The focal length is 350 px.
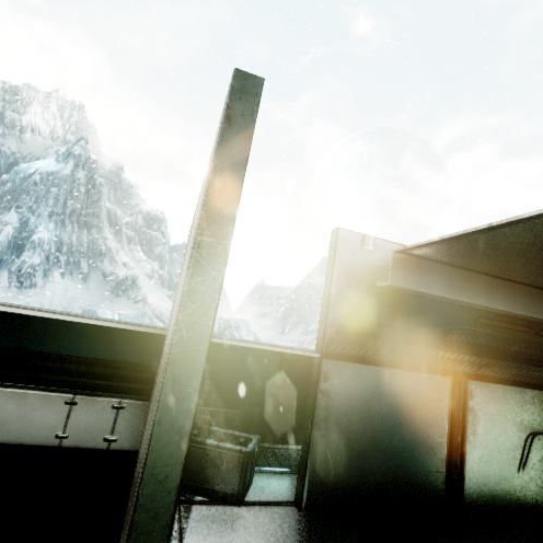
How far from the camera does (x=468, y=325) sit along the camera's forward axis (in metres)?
3.15

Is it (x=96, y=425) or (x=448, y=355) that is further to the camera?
(x=96, y=425)

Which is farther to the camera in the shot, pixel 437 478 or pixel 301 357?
pixel 301 357

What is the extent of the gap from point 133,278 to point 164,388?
29.8m

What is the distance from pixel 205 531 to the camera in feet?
9.11

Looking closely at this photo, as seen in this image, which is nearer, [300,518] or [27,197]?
[300,518]

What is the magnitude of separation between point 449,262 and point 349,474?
2.24 metres

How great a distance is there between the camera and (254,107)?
160cm

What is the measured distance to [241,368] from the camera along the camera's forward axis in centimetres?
449

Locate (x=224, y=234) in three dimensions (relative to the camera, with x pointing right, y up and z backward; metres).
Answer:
(-0.20, 0.16, -1.50)

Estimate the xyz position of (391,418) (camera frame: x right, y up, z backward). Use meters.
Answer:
(1.23, -1.49, -3.62)

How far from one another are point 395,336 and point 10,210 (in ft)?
107

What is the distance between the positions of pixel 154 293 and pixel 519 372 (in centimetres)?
3594

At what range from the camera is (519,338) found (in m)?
3.49

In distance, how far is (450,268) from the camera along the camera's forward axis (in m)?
2.74

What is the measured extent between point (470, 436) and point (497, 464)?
1.58 ft

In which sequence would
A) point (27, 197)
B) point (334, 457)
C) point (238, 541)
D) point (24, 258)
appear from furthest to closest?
point (27, 197)
point (24, 258)
point (334, 457)
point (238, 541)

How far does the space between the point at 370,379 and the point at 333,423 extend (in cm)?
57

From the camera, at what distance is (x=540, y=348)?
12.0 ft

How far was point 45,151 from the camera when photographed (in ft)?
124

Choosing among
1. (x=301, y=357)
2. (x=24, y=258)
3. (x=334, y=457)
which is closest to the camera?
(x=334, y=457)

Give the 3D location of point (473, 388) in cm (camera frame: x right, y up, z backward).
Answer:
(228, -131, -394)

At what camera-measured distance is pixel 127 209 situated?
48.4 meters
